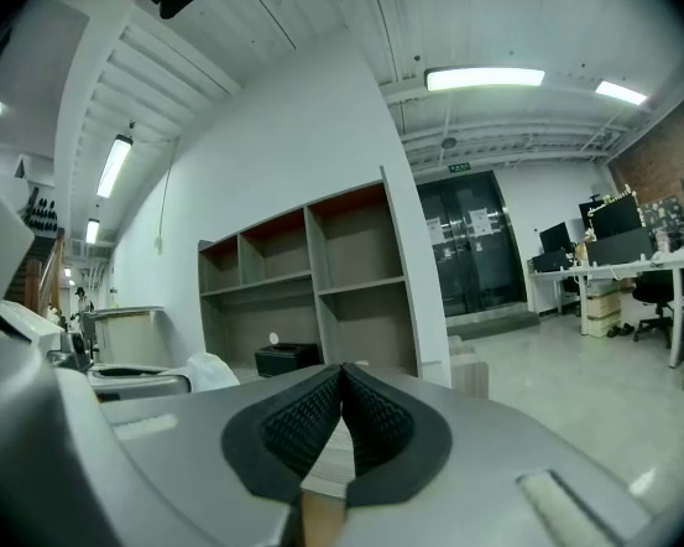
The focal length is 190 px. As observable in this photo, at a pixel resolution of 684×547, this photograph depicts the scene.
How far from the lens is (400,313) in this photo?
0.57 meters

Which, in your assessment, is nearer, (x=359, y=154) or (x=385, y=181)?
(x=385, y=181)

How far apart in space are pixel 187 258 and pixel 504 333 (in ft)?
12.20

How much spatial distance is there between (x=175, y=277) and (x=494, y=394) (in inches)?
104.64

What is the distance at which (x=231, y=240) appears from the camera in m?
0.72

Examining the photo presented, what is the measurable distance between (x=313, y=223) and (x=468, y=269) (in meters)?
2.99

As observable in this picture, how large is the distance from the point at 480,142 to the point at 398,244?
3.24 meters

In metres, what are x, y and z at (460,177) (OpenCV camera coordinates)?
(2.087, -1.696, 2.764)

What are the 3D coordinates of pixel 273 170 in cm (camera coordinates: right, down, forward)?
(-32.1, -48.9, 79.1)

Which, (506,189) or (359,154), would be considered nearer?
(359,154)

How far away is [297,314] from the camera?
2.292 ft

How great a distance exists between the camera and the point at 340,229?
655mm

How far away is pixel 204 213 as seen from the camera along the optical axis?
97.1cm

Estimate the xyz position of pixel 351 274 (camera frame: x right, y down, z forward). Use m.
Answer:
(0.034, 0.002, 0.633)

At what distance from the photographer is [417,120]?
5.851 ft

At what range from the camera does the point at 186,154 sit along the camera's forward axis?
1.21 m

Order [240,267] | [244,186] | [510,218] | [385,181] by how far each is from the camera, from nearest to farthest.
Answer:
1. [385,181]
2. [240,267]
3. [244,186]
4. [510,218]

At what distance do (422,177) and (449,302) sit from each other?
7.117 ft

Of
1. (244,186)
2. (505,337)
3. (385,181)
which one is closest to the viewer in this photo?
(385,181)

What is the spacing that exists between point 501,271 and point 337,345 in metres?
3.22

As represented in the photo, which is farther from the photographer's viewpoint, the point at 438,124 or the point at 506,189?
the point at 506,189

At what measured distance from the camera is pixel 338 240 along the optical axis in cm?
65.6

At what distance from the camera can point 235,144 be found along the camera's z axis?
0.93 meters
